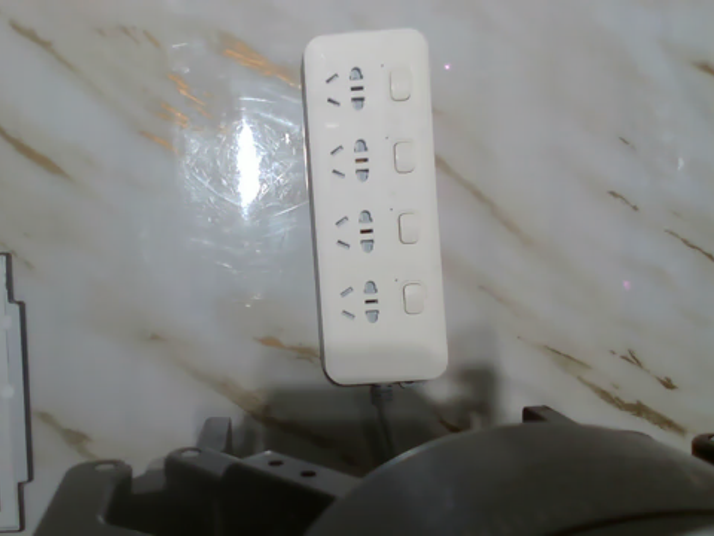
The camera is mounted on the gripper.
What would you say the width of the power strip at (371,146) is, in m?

0.074 metres.

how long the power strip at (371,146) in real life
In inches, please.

8.2 inches.

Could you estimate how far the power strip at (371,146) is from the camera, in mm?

400 millimetres.

